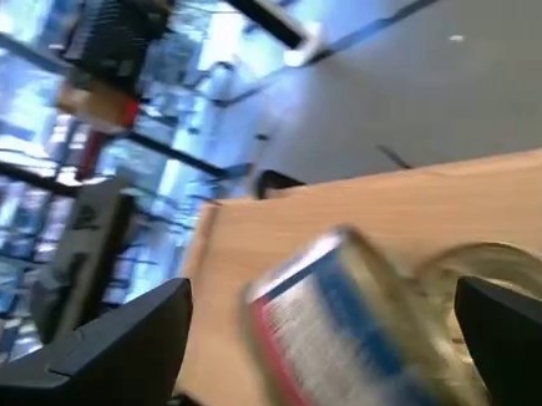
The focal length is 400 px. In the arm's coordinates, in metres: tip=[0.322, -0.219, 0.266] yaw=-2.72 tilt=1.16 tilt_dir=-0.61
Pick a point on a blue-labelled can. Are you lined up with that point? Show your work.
Blue-labelled can: pixel (364, 336)
Where the gripper would land if lowered vertically: (525, 358)
Offset right in the picture: about -0.021 m
Offset up in the picture: about 0.000 m
Picture right, in the arm's axes = (cos(yaw), sin(yaw)) = (cos(-2.72), sin(-2.72)) = (-0.912, -0.409)
Picture up, in the arm's axes = (-sin(yaw), cos(yaw)) = (0.409, -0.912)
Move = offset right * picture right + offset up * picture up = -0.021 * (-0.912, -0.409) + 0.000 * (0.409, -0.912) = (0.019, 0.009) m
Target = tip + move = (0.322, -0.219) + (0.019, 0.009) = (0.341, -0.210) m
Length of the move = sqrt(0.019^2 + 0.009^2) = 0.021 m
Lined up (within 0.02 m)? 0.021 >= 0.02, so no
